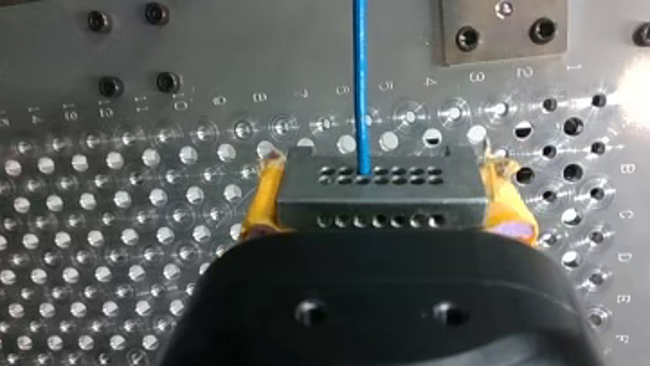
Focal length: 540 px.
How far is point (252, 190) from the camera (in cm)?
26.8
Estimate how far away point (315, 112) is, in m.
0.253
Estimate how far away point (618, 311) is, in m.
0.253
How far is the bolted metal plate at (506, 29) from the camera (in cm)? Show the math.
Actual size ≈ 5.1 cm
Edges: (442, 33), (566, 33)
Apparent size = 566 − 442 = 124 px
Depth = focal length × actual size / apparent size = 540 × 5.1 / 124 = 22.2 cm
